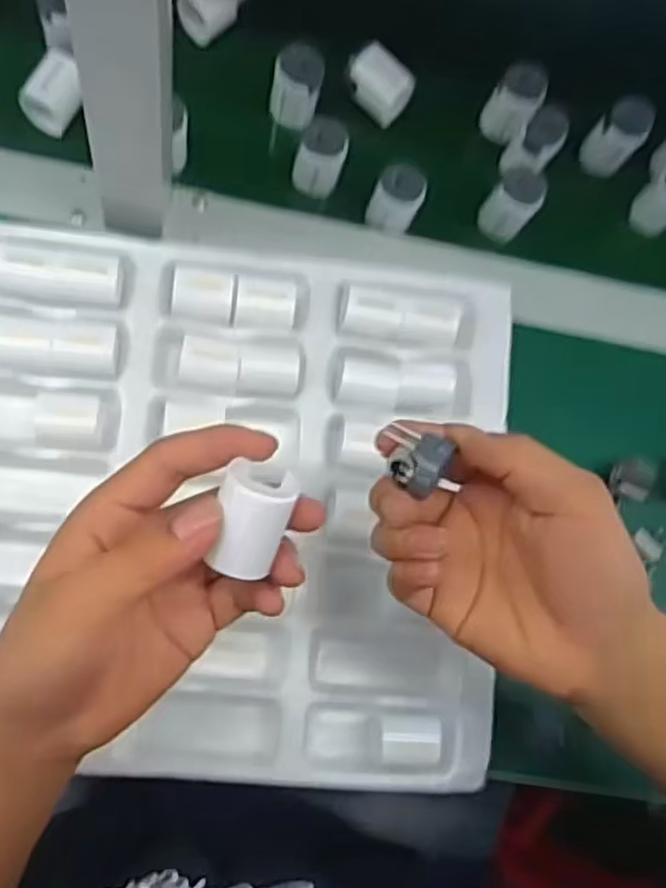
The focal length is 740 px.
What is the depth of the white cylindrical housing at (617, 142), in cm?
50.4
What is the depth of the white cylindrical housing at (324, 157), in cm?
48.0
